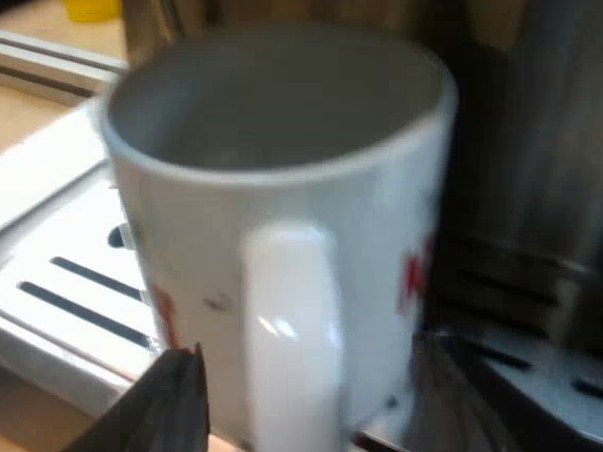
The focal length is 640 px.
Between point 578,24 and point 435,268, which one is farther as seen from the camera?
point 435,268

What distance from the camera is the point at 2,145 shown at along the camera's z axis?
17.02 inches

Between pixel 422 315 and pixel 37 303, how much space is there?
13.8 cm

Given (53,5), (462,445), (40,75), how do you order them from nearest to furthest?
1. (462,445)
2. (40,75)
3. (53,5)

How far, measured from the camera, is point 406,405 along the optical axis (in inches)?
7.59

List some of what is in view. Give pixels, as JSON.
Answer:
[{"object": "mug", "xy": [267, 168]}]

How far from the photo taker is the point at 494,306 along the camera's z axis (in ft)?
0.733

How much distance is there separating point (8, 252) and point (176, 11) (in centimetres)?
11.7

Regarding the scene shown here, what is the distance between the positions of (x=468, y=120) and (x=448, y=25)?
34mm

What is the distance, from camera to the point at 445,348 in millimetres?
109

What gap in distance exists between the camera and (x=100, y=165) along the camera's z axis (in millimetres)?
311

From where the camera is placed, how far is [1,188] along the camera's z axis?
0.987 ft

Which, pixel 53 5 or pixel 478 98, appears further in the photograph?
pixel 53 5

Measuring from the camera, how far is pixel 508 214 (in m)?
0.237

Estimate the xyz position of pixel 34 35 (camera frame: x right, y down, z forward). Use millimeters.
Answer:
(-233, -166, 568)

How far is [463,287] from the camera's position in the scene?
0.231m

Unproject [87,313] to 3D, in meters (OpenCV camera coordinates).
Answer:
(-0.076, 0.031, 0.228)

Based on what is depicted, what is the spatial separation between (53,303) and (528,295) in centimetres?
16.9
